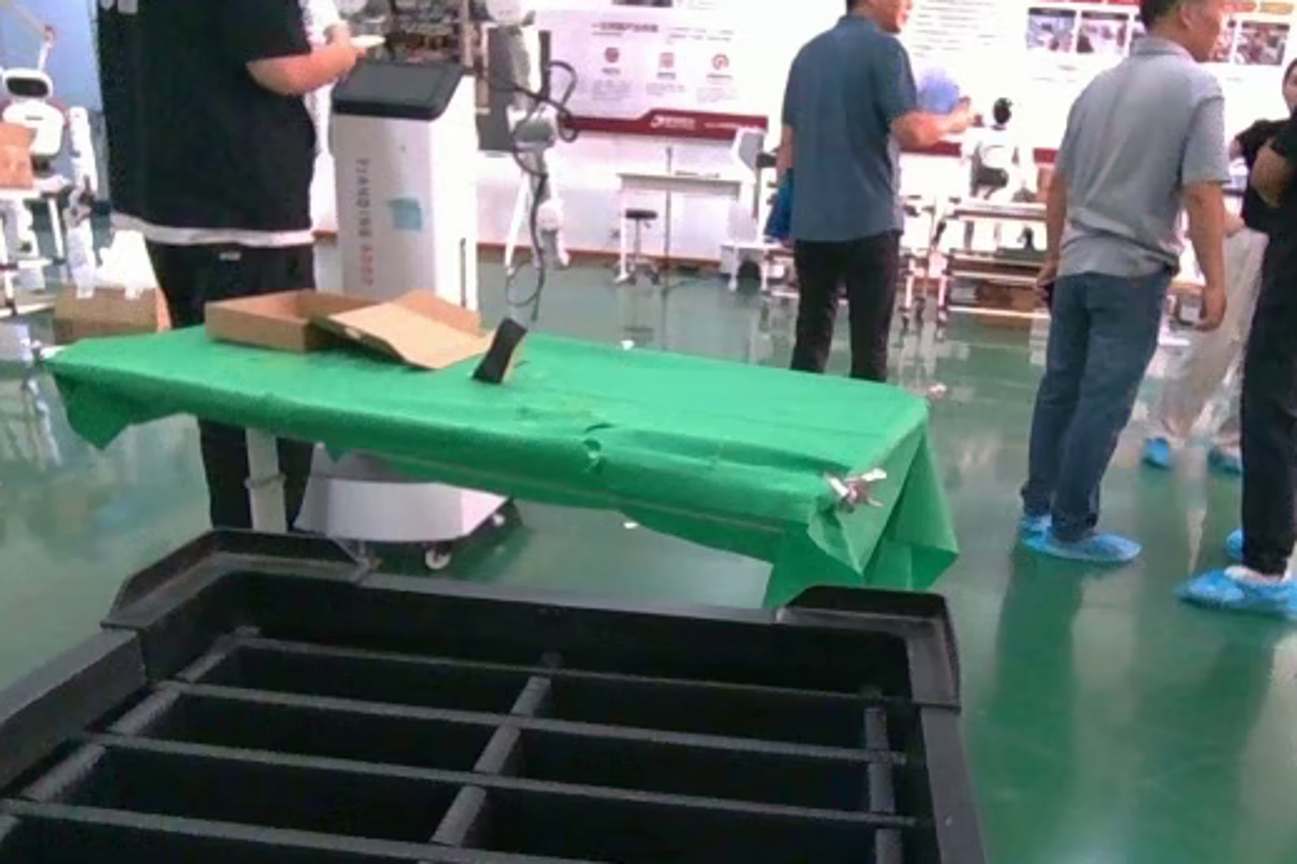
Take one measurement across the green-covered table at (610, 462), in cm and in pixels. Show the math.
Physical span ≈ 132.4 cm
Opposite edges: (58, 384), (950, 511)
Span in the image = √((950 − 58)² + (511 − 384)²) = 901 px
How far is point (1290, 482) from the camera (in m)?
2.470
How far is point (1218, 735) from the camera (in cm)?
201.2
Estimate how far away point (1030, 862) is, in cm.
160.7
